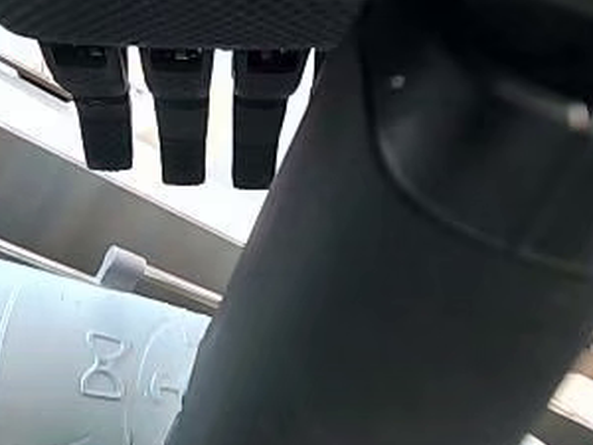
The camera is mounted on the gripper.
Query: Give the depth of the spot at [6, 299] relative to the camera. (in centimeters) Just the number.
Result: 13.2
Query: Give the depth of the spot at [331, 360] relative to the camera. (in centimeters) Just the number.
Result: 6.2
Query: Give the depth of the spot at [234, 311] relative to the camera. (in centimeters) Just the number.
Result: 7.2
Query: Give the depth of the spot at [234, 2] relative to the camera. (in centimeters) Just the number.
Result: 6.5
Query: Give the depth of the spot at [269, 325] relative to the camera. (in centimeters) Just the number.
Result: 6.6
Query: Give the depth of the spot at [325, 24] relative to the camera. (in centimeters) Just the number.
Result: 6.8
